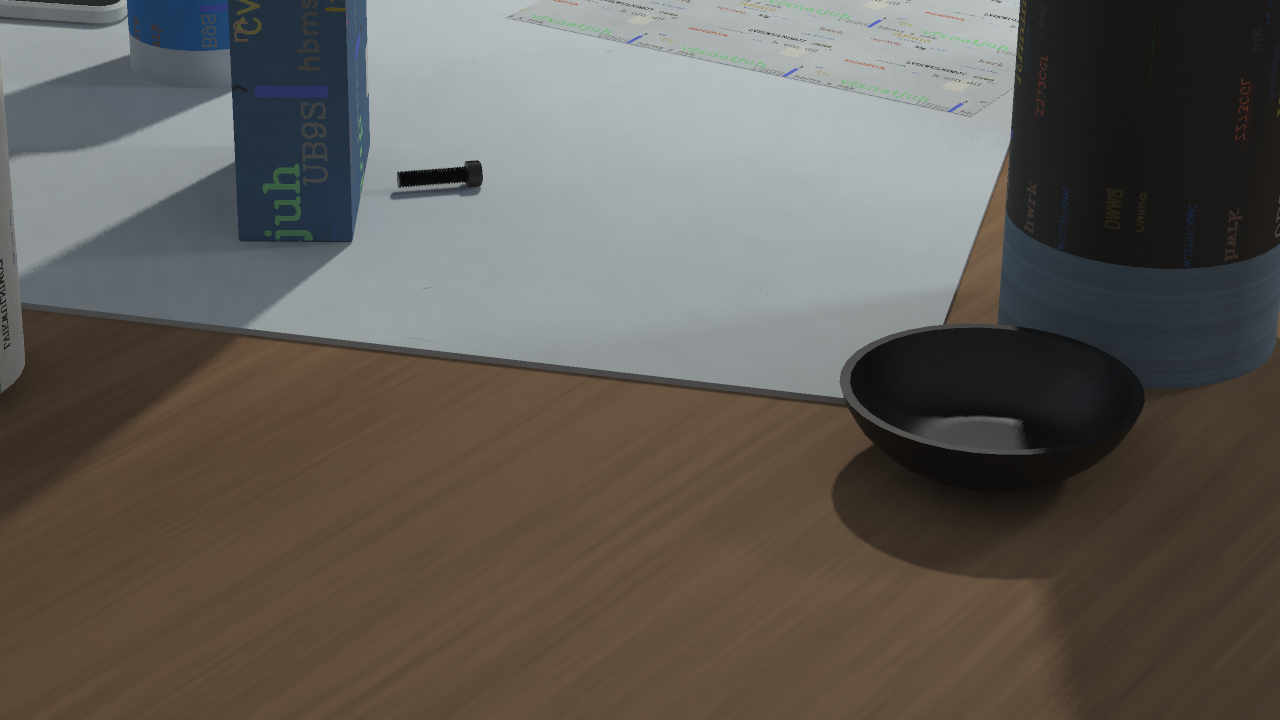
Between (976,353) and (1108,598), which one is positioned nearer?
(1108,598)

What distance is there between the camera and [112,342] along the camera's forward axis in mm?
935

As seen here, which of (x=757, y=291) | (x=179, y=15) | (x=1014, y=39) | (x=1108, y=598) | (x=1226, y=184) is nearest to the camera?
(x=1108, y=598)

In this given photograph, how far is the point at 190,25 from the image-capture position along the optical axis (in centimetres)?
112.9

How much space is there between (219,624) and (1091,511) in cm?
24.7

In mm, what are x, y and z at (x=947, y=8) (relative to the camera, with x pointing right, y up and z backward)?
(128, 146, -1239)

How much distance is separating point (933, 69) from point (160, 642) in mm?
503

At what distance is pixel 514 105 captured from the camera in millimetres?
1127

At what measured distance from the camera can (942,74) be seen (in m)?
1.165

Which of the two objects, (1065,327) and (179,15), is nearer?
(1065,327)

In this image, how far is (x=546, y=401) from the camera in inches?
35.46

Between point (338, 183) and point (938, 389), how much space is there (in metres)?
0.226

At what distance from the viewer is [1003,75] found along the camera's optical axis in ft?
3.822

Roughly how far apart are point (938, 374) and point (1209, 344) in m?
0.087

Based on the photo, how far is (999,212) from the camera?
1.043 metres

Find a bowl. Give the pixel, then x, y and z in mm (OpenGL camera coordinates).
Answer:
(991, 404), at (105, -13, -890)

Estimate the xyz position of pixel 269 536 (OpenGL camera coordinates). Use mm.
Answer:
(-102, -49, -821)

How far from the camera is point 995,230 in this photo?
1.028 metres
